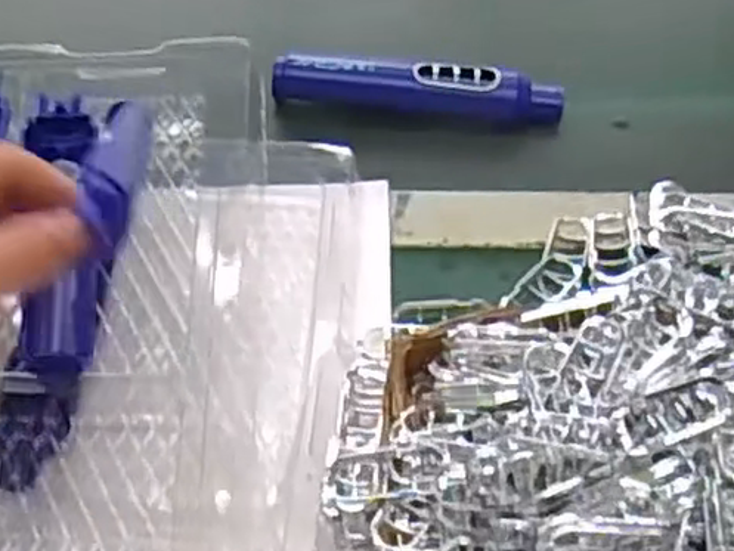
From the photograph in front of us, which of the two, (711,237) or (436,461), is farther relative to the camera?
(711,237)

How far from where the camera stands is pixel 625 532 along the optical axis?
37.1cm

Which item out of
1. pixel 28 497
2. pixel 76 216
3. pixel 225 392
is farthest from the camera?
pixel 225 392

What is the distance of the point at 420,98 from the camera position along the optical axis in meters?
0.583

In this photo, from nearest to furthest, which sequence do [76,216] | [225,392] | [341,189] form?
[76,216] < [225,392] < [341,189]

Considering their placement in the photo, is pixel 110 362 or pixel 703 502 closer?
pixel 703 502

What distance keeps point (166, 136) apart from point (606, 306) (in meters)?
0.254

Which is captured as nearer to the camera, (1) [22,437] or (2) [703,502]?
(2) [703,502]

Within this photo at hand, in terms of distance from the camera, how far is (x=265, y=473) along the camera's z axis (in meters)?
0.446

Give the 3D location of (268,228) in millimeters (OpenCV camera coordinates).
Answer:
(-54, -26, 534)

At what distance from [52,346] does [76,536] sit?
9.1cm

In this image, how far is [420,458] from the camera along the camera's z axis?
0.412m

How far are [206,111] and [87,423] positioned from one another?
0.617ft

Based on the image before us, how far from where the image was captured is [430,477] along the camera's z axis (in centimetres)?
40.5

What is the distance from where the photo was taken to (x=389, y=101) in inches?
23.11

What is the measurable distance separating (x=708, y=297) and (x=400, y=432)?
154mm

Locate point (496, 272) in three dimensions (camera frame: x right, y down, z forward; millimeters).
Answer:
(69, -2, 520)

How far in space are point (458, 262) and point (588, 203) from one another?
0.079 meters

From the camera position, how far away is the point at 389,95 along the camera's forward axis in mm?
585

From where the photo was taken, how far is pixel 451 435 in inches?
16.39

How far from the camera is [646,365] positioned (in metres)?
0.419

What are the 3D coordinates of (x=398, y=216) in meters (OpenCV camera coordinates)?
(0.017, -0.033, 0.544)

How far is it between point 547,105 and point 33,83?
0.954 ft
